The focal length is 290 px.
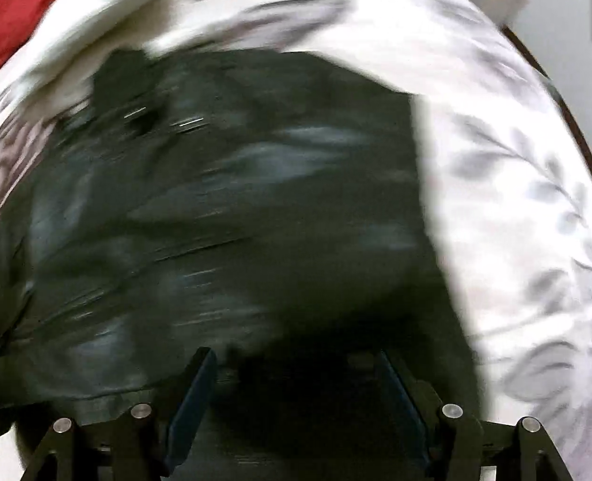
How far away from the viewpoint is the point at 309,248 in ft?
0.574

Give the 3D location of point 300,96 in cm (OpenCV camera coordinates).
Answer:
(0.4, -11.9, 21.7)

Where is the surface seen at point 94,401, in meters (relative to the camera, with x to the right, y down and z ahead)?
(-0.151, 0.112, 0.151)

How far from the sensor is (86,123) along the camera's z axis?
0.721ft

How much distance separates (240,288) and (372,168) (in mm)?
121

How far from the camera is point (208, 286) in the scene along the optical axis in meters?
0.171

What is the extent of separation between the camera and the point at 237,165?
0.194 m

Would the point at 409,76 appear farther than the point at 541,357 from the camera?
Yes

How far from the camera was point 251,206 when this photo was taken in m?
0.184

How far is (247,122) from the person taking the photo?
0.678 ft

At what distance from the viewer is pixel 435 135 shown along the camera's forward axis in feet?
0.703

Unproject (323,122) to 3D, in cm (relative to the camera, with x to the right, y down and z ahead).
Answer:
(2.0, -9.0, 20.8)

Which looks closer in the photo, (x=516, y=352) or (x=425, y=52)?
(x=516, y=352)

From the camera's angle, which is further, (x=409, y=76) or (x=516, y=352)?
(x=409, y=76)

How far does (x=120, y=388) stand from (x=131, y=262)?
8.8 centimetres

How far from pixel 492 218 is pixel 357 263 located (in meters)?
0.126

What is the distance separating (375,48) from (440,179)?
0.157 m

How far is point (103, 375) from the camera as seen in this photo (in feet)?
0.513

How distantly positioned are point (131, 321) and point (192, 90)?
19.3cm

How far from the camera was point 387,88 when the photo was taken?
22.6 centimetres

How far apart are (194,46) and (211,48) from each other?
2.1 cm
